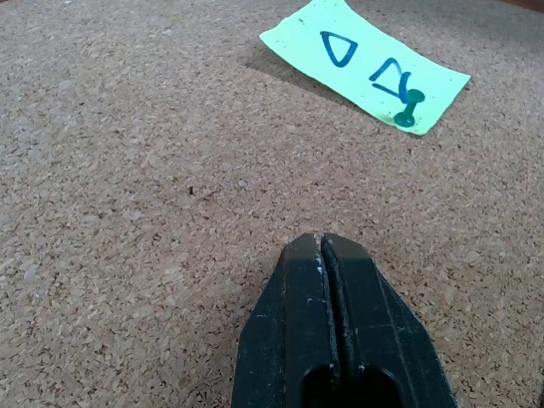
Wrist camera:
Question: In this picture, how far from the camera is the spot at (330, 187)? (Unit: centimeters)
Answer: 12.8

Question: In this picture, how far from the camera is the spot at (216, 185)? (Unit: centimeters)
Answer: 12.6

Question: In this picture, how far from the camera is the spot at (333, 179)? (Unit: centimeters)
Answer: 13.1

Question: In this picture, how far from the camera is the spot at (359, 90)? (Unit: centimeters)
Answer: 16.3

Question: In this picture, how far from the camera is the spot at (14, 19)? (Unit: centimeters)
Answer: 18.7

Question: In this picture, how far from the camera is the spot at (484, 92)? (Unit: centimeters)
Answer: 17.0

